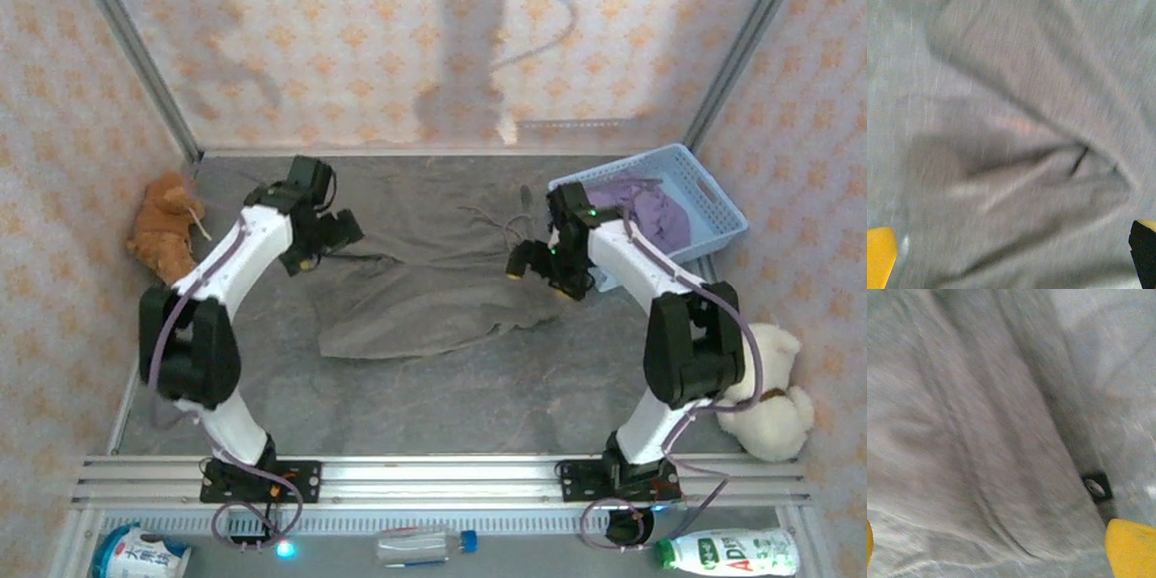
1. lateral delta fingertips to the dark eyelet at <1096, 486>
No need to be exact.
7 cm right
2. What's the remaining forward stroke to the dark eyelet at <1096, 486>? No need to be exact.
6 cm
